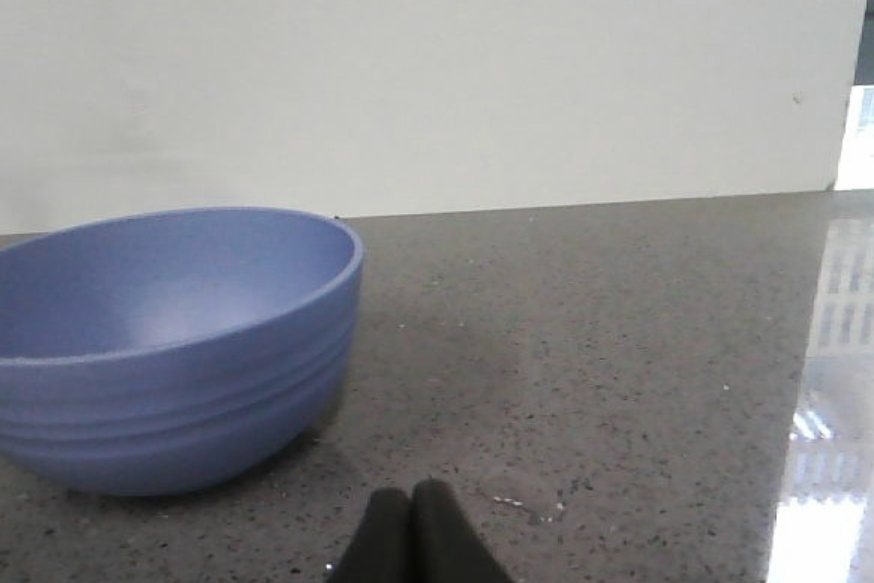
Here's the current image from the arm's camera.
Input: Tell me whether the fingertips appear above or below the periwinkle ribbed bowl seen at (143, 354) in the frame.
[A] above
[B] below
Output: B
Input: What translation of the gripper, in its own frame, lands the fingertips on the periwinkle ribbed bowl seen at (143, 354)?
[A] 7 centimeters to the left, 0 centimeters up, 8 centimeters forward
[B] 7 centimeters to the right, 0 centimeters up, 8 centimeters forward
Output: A
